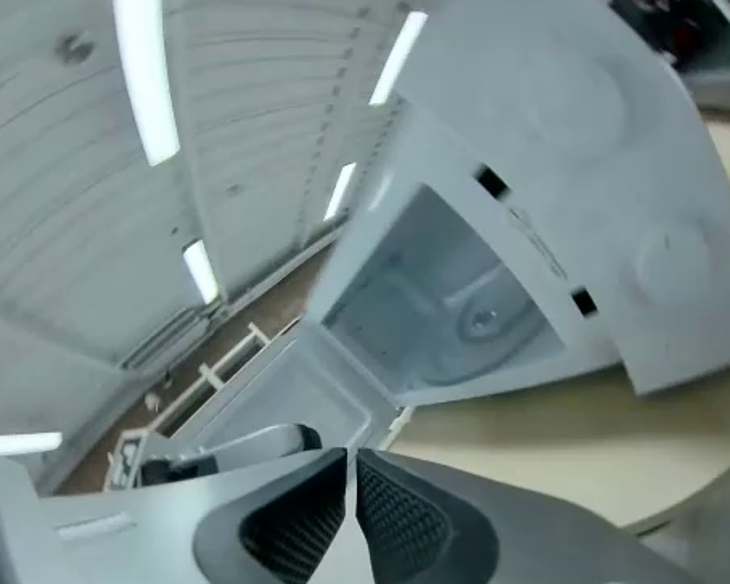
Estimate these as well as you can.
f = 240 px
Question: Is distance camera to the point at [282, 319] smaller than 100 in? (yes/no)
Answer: No.

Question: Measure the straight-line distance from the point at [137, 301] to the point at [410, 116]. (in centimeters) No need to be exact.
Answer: They're about 374 cm apart.

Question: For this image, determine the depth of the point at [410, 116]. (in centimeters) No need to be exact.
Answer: Somewhere near 15 cm.

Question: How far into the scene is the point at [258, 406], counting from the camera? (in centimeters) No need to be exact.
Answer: Close to 32 cm.

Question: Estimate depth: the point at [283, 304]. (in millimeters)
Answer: I'd say 4817 mm.

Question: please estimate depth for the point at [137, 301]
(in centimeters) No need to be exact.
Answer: Its depth is about 244 cm.

